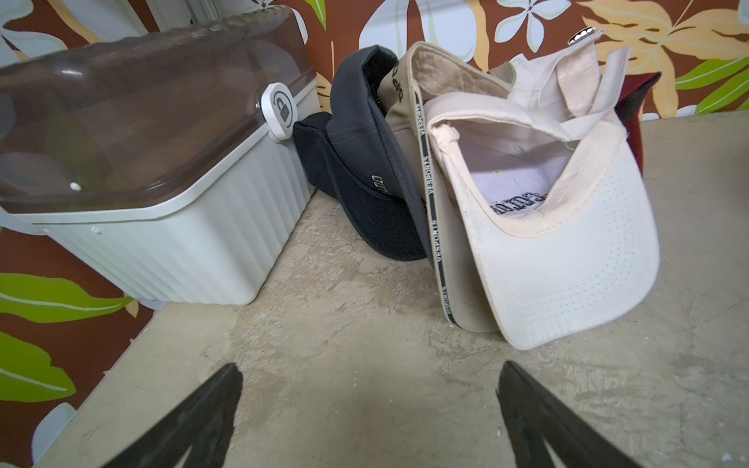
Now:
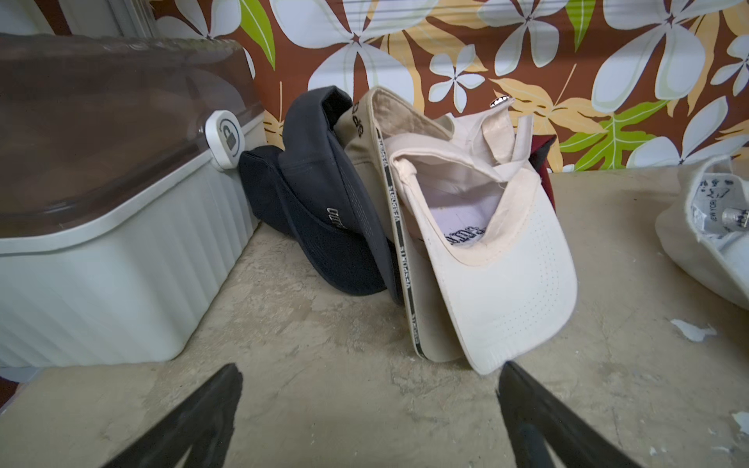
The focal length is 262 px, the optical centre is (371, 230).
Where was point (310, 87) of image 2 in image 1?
[360, 43]
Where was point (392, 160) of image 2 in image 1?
[430, 128]
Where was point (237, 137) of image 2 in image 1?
[290, 108]
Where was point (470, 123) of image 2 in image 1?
[539, 68]
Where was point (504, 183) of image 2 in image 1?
[574, 141]
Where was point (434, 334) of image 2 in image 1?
[468, 306]
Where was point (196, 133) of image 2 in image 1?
[254, 108]
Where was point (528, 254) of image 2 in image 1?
[596, 225]
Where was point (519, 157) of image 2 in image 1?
[601, 106]
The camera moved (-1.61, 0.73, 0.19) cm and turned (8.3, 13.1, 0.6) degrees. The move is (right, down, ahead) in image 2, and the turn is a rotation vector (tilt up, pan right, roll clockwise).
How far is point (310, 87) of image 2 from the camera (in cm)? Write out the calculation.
Same point in image 1: (360, 43)
Lens distortion: small, but non-square pixels can throw off triangulation
Estimated depth: about 45.0 cm
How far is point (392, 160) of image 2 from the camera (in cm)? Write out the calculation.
Same point in image 1: (430, 128)
Lens distortion: small
Without the rotation = (430, 128) rotated by (-8.3, -13.1, -0.6) degrees = (367, 171)
Parallax in x = 367 - 392 = -25 px
Pixels from centre = 367 - 371 = -4 px
Depth = (focal length * move right - pixels from centre * move ahead) / parallax = (262 * (-1.61) - (-4) * 0.19) / (-25) = (-421.82 - (-0.76)) / (-25) = -421.06 / (-25) = 16.8 cm
